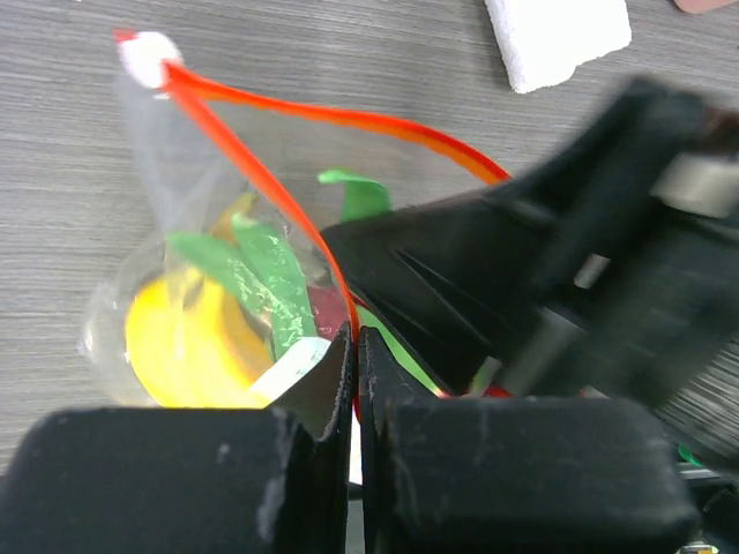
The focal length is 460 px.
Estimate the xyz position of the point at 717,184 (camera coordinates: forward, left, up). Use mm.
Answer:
(81, -63, 17)

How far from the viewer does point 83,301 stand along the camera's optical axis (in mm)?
304

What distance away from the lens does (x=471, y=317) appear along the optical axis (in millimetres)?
140

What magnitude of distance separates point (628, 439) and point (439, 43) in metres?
0.344

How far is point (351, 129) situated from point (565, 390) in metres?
0.255

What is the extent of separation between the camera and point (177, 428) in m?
0.033

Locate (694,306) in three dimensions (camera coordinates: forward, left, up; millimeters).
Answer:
(94, -68, -6)

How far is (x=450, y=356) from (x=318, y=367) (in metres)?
0.055

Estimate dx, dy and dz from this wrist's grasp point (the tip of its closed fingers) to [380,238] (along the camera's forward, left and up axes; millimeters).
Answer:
(7, -7, 32)

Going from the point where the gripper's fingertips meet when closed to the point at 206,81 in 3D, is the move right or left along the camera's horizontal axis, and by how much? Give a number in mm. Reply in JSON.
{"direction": "left", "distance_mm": 103}

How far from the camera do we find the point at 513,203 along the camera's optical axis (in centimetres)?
11.9

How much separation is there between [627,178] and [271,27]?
0.274 m

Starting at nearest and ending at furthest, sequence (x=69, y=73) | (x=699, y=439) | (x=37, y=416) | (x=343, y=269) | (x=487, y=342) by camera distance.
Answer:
1. (x=699, y=439)
2. (x=487, y=342)
3. (x=343, y=269)
4. (x=69, y=73)
5. (x=37, y=416)

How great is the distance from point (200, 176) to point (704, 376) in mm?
292

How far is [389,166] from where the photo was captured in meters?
0.333

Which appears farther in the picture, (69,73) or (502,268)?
(69,73)

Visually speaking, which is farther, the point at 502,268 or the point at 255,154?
the point at 255,154

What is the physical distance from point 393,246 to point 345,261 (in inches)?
0.91

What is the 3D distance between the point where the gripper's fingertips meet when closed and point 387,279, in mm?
22

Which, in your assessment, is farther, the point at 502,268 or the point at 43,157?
the point at 43,157

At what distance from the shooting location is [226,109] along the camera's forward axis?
0.983 feet

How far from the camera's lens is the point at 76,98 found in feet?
0.915

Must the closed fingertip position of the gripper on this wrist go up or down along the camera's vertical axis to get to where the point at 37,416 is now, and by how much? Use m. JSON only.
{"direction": "down", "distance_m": 0.077}

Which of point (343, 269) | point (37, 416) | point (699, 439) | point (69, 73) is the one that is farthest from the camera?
point (37, 416)

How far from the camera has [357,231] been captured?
161 mm

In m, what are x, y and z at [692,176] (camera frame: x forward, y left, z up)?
(0.085, -0.061, 0.020)

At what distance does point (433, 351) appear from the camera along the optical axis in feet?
0.491
